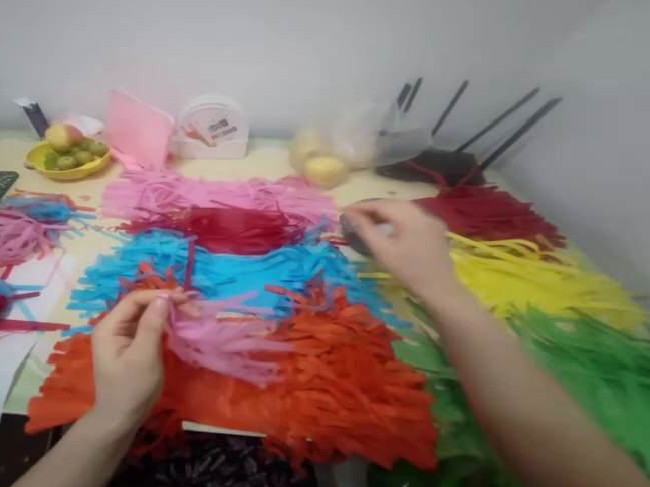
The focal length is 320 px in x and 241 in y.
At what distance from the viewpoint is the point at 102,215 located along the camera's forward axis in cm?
51.8

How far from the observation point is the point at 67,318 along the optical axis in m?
0.378

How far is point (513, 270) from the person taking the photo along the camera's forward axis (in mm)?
636

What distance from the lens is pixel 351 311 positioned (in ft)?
1.625

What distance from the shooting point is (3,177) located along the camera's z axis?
0.506m

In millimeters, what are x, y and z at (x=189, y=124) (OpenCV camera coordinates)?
(-278, -348, 626)

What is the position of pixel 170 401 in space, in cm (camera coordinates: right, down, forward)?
(-17.0, 24.1, 35.2)

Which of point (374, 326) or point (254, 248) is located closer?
point (374, 326)

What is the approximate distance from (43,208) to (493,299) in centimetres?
76.3

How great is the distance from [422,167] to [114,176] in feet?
2.229

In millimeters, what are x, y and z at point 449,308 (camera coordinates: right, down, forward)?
(97, 72, 340)

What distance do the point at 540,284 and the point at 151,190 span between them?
0.671 meters

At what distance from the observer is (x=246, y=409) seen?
381 mm

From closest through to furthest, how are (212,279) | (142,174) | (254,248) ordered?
(212,279), (254,248), (142,174)

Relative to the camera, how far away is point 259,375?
331 millimetres

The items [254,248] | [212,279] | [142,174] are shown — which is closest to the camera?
[212,279]

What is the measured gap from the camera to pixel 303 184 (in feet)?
2.381

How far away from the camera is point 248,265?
1.702 ft

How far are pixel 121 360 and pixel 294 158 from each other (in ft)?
2.132

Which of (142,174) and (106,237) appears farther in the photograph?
(142,174)

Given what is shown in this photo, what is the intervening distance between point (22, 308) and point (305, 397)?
1.366 ft

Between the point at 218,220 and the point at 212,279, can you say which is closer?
the point at 212,279

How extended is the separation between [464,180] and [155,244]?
0.690 meters
